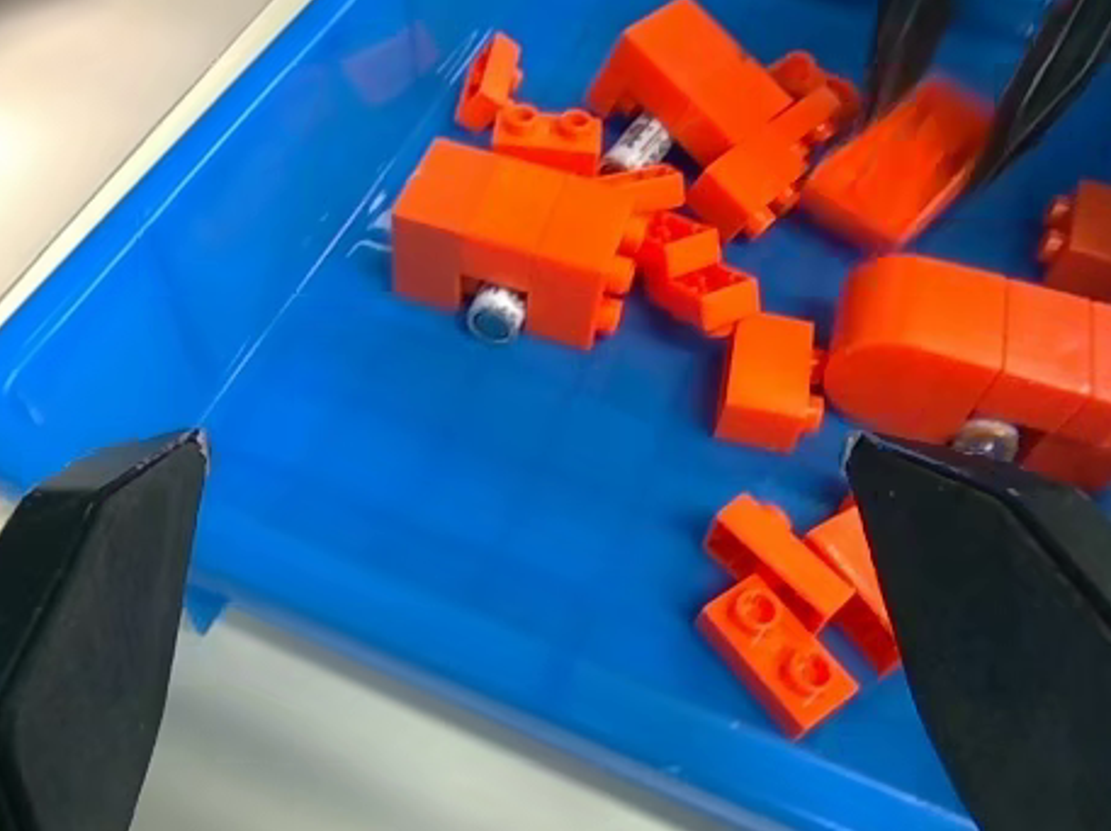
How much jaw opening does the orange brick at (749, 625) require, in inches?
0.6 inches
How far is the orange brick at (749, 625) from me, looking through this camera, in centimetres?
18.4 centimetres
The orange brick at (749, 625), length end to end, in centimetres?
2.8 centimetres
